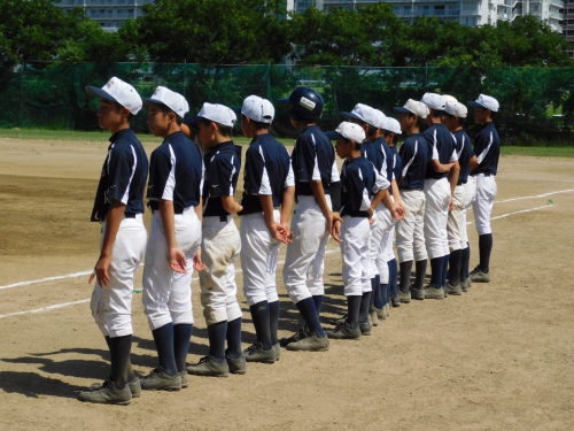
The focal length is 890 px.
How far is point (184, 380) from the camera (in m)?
6.723
